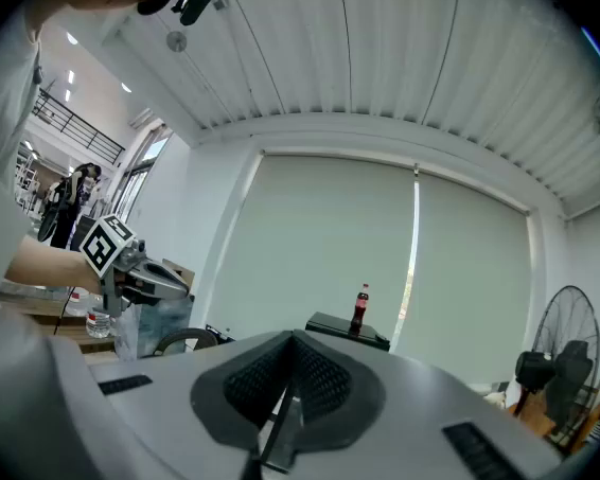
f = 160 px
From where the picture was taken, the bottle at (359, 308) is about 0.77 metres away.
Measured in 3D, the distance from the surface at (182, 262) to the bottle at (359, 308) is 1.68 metres.
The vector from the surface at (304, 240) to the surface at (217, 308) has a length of 1.13 metres.
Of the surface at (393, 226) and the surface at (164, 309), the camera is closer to the surface at (164, 309).
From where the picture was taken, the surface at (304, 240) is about 1.44 metres away.
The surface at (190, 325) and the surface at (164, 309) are 0.38 metres apart.
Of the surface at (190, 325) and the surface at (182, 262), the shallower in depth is the surface at (190, 325).
